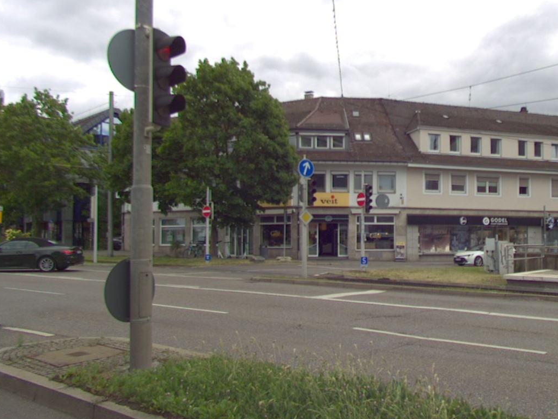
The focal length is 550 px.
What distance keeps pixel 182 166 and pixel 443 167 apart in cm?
1769

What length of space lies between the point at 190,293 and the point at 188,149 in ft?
52.9

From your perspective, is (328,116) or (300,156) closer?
(300,156)

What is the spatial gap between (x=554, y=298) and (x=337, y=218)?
23.9 m

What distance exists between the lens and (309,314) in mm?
11106

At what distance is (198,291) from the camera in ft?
56.5

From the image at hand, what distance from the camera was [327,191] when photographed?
3805cm

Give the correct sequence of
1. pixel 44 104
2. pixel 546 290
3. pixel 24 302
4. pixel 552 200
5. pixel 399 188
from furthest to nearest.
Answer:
pixel 44 104 > pixel 552 200 > pixel 399 188 > pixel 546 290 > pixel 24 302

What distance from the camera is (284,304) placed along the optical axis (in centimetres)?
1304

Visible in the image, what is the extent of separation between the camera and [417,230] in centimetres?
3777

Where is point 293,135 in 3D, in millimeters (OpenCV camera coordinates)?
(1107, -5015, 38243)

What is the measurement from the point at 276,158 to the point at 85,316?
20.0 meters

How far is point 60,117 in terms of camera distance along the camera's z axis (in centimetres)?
5176

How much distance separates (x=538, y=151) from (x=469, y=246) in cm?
951

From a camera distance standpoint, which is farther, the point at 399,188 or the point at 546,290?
the point at 399,188

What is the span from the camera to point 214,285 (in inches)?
787

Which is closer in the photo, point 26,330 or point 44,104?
point 26,330

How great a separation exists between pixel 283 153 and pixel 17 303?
741 inches

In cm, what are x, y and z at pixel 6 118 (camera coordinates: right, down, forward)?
(-2209, -731, 4901)

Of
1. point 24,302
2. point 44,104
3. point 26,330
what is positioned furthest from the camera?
point 44,104

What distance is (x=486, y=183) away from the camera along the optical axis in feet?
129

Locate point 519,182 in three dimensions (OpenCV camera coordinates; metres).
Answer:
(18.43, -2.01, 39.78)

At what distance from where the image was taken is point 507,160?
39866mm
